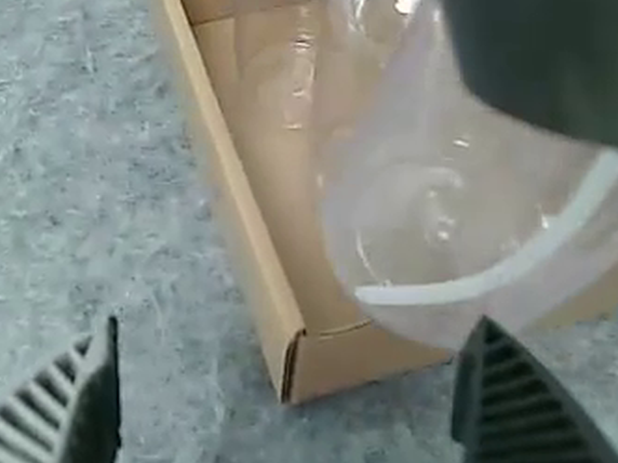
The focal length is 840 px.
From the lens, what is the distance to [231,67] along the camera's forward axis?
31.0 centimetres

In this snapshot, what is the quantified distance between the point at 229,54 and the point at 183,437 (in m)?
0.146

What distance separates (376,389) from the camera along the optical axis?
24.7cm

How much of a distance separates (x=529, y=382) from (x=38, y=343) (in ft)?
0.575

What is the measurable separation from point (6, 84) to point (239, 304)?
122mm

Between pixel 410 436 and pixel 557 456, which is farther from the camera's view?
pixel 410 436

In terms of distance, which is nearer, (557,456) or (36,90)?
(557,456)

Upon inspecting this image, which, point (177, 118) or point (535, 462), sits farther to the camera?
point (177, 118)

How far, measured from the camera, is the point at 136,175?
277mm

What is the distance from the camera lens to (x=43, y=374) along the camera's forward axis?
0.110 meters

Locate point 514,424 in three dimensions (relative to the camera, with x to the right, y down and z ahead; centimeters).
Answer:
(2.4, 2.3, 10.5)

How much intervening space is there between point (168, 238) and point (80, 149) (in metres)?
0.048

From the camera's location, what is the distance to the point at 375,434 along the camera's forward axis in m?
0.240

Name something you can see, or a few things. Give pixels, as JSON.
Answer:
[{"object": "shallow brown cardboard box", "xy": [209, 153]}]

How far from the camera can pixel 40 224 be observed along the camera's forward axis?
0.881ft

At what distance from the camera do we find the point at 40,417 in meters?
0.101

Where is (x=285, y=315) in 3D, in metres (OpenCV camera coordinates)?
(-0.006, 0.021, 0.209)

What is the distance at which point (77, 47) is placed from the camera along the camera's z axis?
30.3 centimetres
